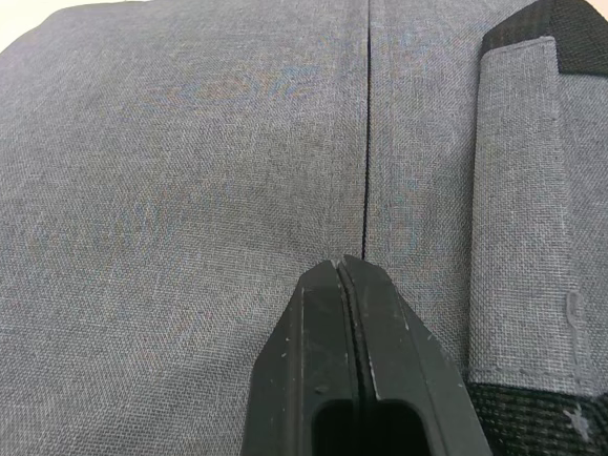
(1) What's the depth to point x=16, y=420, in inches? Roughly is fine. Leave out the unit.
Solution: 3
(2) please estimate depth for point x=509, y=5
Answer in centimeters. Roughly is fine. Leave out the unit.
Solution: 16
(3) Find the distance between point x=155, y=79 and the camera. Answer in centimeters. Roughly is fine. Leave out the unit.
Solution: 14
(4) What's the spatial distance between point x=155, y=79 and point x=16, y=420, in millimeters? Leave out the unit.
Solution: 111
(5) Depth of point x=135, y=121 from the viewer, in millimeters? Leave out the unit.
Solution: 133
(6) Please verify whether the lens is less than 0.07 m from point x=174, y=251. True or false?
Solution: false
